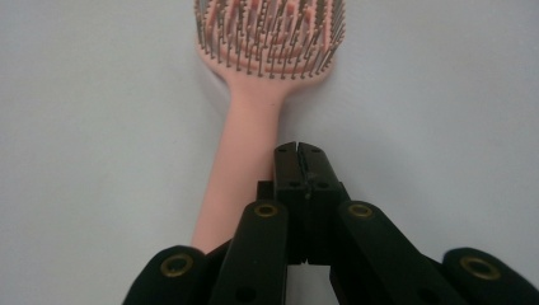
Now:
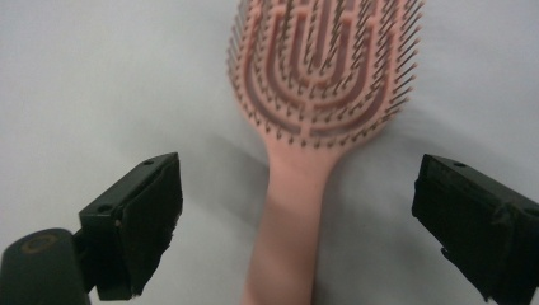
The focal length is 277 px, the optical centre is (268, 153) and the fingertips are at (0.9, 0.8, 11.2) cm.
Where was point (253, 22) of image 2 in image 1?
[216, 1]
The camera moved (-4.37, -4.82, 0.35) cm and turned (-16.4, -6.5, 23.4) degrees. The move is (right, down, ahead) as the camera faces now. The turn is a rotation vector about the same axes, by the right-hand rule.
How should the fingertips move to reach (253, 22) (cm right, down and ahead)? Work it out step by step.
In image 1: (216, 1)
Lens distortion: small
Corrected for the turn = (216, 1) rotated by (16.4, 6.5, -23.4) degrees = (156, -79)
Parallax in y = -79 - 22 = -101 px
Pixels from centre = -79 - 153 = -232 px
Depth = (focal length * move down - pixels from centre * move ahead) / parallax = (277 * (-4.82) - (-232) * 0.35) / (-101) = (-1335.14 - (-81.2)) / (-101) = -1253.94 / (-101) = 12.4 cm
Right of the camera = (x - centre x) * depth / focal length = (253 - 268) * 12.4 / 277 = -0.7 cm
Down from the camera = (y - centre y) * depth / focal length = (22 - 153) * 12.4 / 277 = -5.9 cm
Offset = (right, down, depth) - fingertips = (-0.7, -5.9, 12.4) - (0.9, 0.8, 11.2) = (-1.6, -6.7, 1.2) cm
Between the fingers? no
